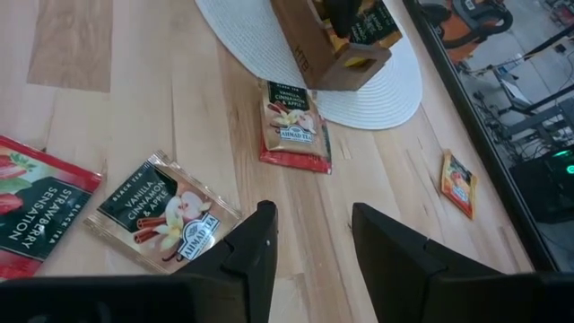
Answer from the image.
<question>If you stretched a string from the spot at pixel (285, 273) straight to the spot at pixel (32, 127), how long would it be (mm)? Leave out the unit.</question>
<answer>190</answer>
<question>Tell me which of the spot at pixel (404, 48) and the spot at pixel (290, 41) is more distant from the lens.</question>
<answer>spot at pixel (404, 48)</answer>
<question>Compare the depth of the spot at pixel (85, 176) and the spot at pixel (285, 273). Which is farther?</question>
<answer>spot at pixel (285, 273)</answer>
